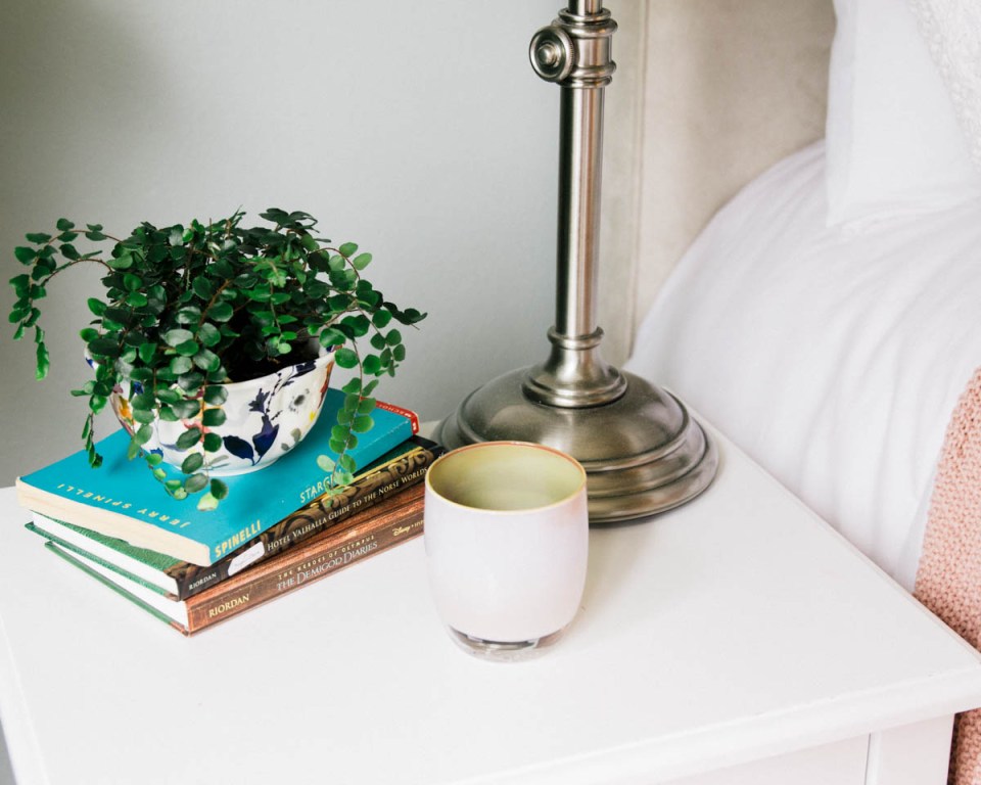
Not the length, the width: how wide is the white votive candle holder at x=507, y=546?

2.9 inches

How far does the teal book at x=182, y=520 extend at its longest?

8.0 inches

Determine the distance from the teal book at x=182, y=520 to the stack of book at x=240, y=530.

1.2 inches

